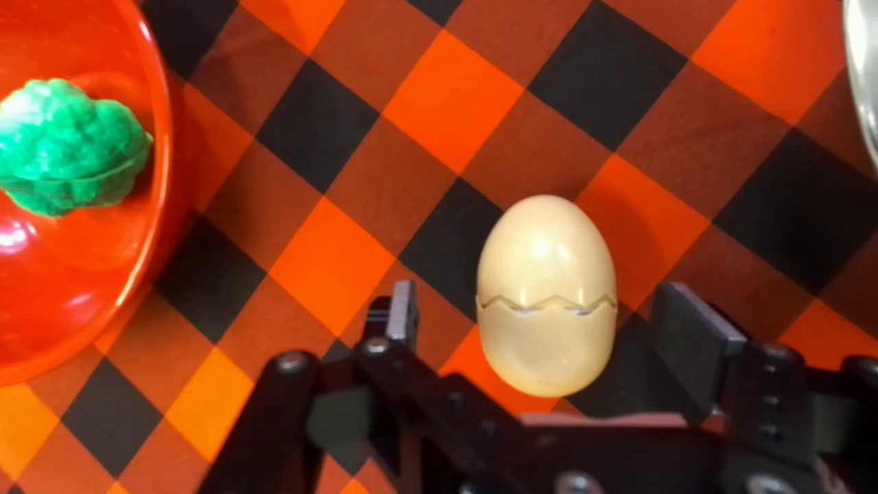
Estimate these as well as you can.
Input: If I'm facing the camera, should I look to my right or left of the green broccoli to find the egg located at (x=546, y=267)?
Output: Left.
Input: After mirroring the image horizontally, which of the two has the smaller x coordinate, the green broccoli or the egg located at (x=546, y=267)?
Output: The egg.
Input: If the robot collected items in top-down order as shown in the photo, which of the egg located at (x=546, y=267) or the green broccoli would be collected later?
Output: The egg.
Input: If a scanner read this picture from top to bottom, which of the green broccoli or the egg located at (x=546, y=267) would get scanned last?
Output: The egg.
